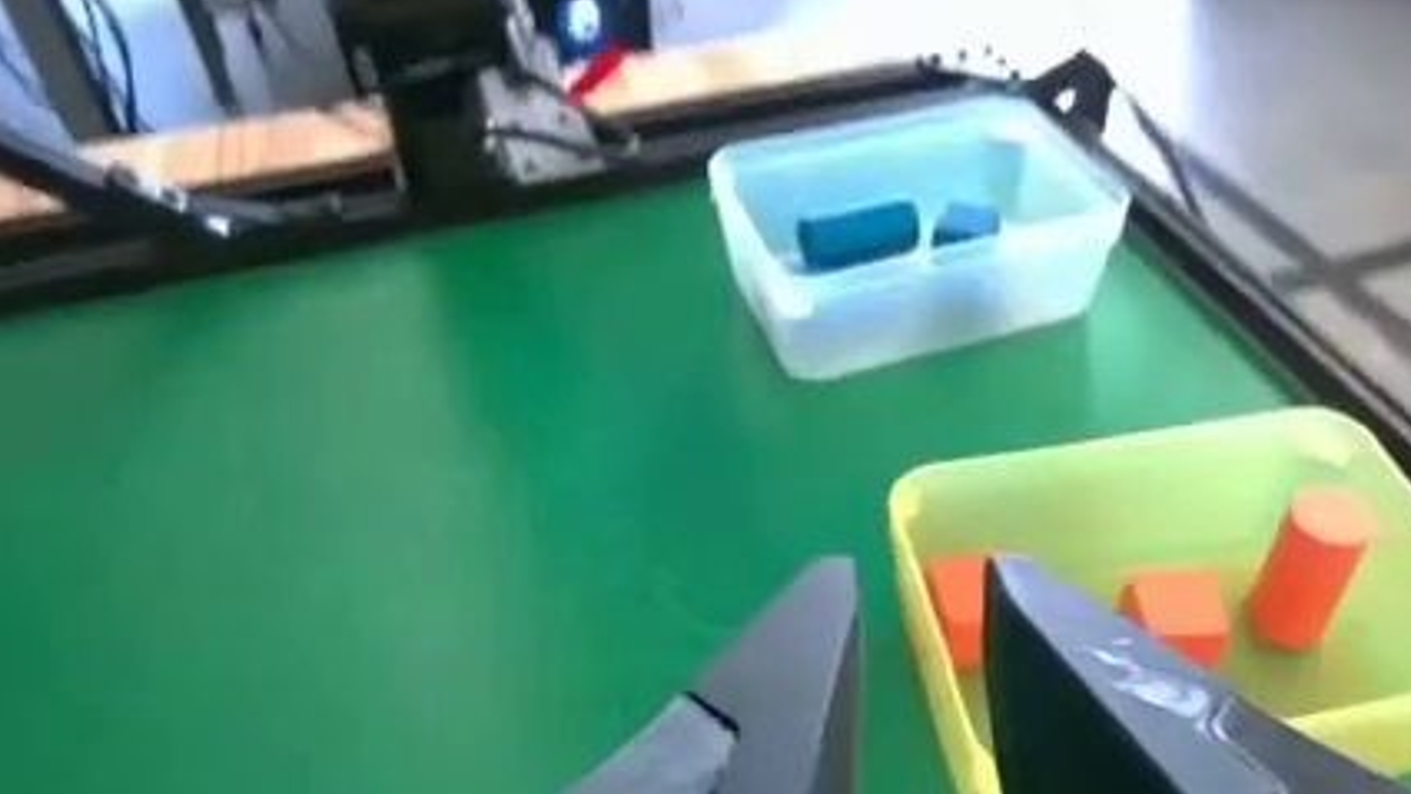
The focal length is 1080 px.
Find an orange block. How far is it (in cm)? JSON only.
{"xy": [1166, 599], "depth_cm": 39.8}
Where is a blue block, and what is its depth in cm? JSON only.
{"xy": [871, 234], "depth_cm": 56.9}
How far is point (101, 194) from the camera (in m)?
0.54
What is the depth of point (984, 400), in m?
0.54
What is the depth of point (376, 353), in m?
0.56
